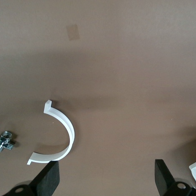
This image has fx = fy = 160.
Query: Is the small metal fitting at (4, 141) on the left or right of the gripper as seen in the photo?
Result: left
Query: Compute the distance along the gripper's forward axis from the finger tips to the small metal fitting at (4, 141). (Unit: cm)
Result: 24.1
